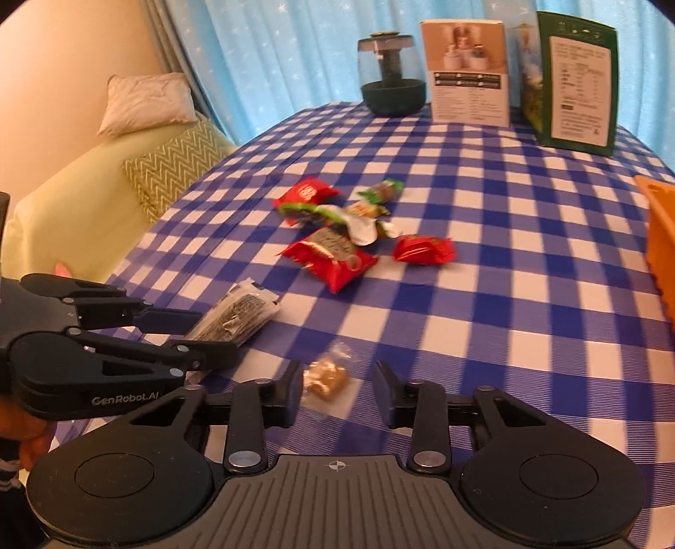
In camera coordinates, pixel <232, 146> has a depth of 1.285 meters.
The estimated depth of pixel <436, 62> from the camera is 0.388 meters.
The distance between the lens and pixel <545, 77> is 0.271 meters.
The range from the camera to pixel <220, 88> is 1.121 meters.
The direct distance between pixel <101, 269> and pixel <187, 62> works out to 0.992 meters.
The estimated distance from pixel <197, 211> to pixel <545, 77> is 0.509 meters.
From the viewpoint of this photo, pixel <187, 62> is 1.040 meters away.
The distance between the lens and pixel <197, 211> is 0.396 meters.
